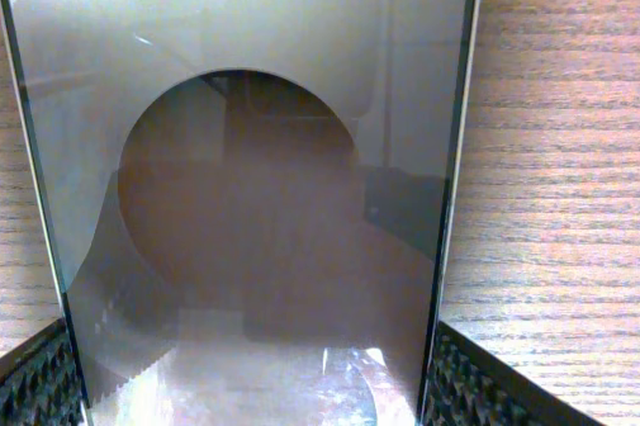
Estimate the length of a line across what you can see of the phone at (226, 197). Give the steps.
Physical span ≈ 7.8 cm
Edge pixels: (38, 197), (453, 197)
Apparent span = 453 − 38 = 415 px
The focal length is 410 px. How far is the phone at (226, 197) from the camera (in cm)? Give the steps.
Depth = focal length × physical span / apparent span = 410 × 7.8 / 415 = 7.7 cm
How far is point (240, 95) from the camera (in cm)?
7.2
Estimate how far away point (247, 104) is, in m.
0.07
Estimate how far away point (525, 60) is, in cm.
7.6
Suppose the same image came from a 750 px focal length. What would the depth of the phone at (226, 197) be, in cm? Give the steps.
Depth = focal length × physical span / apparent span = 750 × 7.8 / 415 = 14.1 cm
